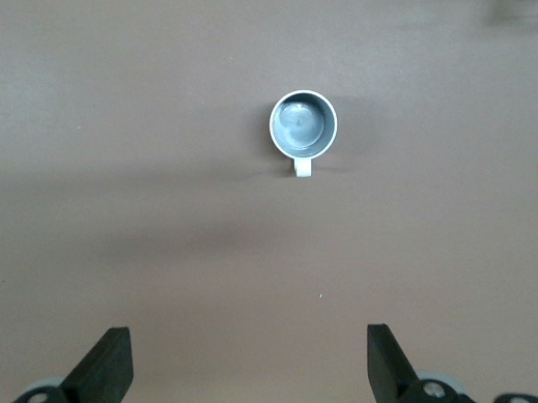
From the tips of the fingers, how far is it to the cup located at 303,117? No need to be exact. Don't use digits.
Forty-four centimetres
